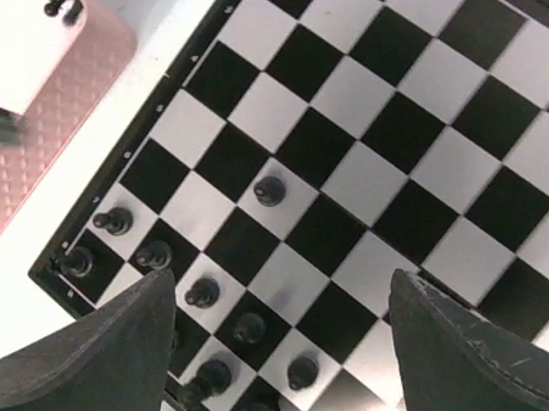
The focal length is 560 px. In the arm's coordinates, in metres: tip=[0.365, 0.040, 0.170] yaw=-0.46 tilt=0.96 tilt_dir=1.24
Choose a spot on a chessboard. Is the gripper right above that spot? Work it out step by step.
Chessboard: pixel (380, 107)
Where the gripper would land: (334, 269)
Gap right in the picture: about 0.024 m
Gap up in the picture: about 0.080 m
Picture right, in the arm's axes = (cos(yaw), sin(yaw)) = (cos(-0.46), sin(-0.46)) = (0.896, -0.444)
Picture up, in the arm's axes = (-sin(yaw), cos(yaw)) = (0.444, 0.896)
Move = gap right * picture right + gap up * picture up = 0.024 * (0.896, -0.444) + 0.080 * (0.444, 0.896) = (0.057, 0.061) m
Goal = tip + move = (0.365, 0.040) + (0.057, 0.061) = (0.422, 0.101) m
Length of the move = sqrt(0.057^2 + 0.061^2) = 0.083 m
Lined up (within 0.02 m)? 0.083 >= 0.02, so no
